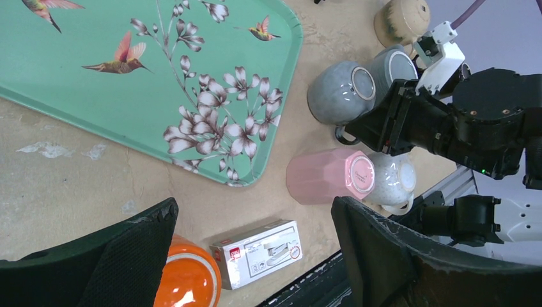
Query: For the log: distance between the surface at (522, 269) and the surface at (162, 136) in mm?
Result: Straight line: 331 mm.
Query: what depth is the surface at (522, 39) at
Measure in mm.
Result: It's roughly 599 mm from the lens.
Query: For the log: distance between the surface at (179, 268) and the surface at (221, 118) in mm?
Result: It's about 198 mm.
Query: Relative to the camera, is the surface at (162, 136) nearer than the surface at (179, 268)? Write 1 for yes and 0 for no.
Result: 0
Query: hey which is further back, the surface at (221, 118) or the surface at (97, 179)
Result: The farther one is the surface at (221, 118).
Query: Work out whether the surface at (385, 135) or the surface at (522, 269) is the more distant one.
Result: That's the surface at (385, 135).
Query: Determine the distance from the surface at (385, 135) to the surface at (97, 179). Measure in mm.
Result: It's about 350 mm.
